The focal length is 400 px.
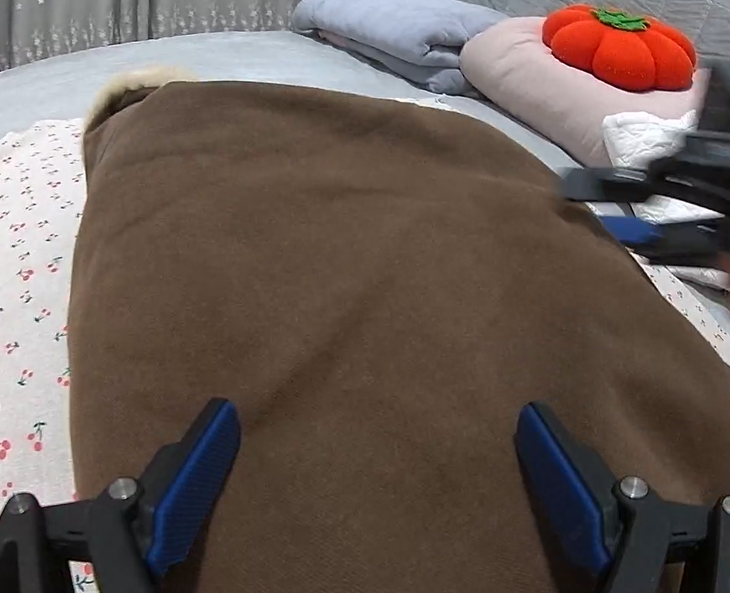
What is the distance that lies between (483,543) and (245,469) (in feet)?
0.209

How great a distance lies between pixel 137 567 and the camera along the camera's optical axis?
0.162 feet

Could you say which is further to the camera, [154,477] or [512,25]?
[512,25]

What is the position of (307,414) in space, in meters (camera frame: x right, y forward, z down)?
(-0.016, 0.105, 0.032)

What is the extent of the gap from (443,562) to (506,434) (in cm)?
4.1

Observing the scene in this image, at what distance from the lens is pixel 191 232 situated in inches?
5.46

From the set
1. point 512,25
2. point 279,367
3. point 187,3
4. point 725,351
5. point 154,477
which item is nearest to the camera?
point 154,477

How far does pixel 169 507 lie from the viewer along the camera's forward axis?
0.066 metres

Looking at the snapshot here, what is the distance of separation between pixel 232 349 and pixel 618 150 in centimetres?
64.0

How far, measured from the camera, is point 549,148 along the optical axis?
66.5 cm

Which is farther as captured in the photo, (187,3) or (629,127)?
(187,3)

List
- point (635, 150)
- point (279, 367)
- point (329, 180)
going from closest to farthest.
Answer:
1. point (279, 367)
2. point (329, 180)
3. point (635, 150)

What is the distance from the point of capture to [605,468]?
7.5 centimetres

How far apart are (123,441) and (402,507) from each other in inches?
3.14

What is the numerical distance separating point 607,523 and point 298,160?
0.553 ft

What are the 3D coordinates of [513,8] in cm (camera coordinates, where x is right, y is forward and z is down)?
(53.8, 114.5, -108.1)

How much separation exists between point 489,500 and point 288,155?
15.4 cm

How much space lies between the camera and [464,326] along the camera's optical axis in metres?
0.127

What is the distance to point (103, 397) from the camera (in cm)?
10.4

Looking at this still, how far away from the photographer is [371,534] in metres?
0.085

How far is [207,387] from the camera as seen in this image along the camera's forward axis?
0.107m

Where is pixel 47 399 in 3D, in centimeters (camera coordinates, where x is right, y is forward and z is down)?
(-17.2, 16.1, 5.3)

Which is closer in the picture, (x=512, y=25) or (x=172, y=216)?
(x=172, y=216)
